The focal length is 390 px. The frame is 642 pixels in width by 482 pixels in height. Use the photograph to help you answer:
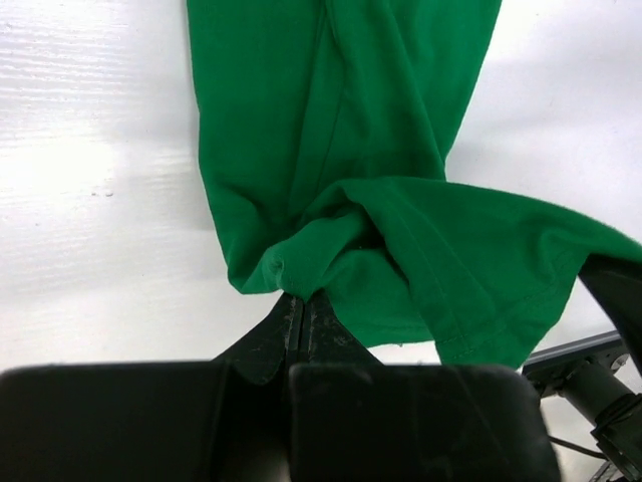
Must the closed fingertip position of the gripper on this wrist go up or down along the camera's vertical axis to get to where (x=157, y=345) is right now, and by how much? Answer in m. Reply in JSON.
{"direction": "down", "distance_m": 0.052}

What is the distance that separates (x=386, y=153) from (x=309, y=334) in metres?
0.162

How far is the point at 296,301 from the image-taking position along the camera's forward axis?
12.3 centimetres

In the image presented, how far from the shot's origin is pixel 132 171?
20.2cm

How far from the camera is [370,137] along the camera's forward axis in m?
0.221

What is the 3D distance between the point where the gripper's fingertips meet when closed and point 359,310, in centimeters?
2.5

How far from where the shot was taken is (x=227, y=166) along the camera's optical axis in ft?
0.691

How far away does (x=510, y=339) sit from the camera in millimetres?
165

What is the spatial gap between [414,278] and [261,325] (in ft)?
0.258

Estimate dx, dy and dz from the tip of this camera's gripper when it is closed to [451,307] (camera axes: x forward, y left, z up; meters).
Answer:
(0.008, -0.057, -0.008)

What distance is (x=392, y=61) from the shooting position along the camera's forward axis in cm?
20.6

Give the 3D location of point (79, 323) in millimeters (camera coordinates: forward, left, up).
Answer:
(238, 150, -47)

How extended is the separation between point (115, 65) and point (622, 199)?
41.8 cm

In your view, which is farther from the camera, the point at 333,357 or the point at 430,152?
the point at 430,152

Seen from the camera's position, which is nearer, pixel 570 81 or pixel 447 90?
pixel 447 90

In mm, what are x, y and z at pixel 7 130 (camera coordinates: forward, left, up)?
(174, 142, 52)

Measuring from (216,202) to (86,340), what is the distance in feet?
0.419

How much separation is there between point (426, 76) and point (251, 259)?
0.143 m

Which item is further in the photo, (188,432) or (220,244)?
(220,244)

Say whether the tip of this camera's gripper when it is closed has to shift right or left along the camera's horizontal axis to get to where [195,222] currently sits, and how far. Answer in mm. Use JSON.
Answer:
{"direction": "left", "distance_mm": 69}

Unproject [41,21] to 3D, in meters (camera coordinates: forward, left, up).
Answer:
(0.159, 0.115, 0.092)

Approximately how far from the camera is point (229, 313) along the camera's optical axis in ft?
0.900

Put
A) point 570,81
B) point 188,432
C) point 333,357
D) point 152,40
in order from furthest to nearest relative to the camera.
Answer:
point 570,81, point 152,40, point 333,357, point 188,432

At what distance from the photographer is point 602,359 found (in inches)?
20.17

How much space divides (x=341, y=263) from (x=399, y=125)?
0.365 ft

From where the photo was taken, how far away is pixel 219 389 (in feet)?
0.126

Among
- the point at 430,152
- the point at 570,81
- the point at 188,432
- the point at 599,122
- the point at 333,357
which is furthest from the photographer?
the point at 599,122
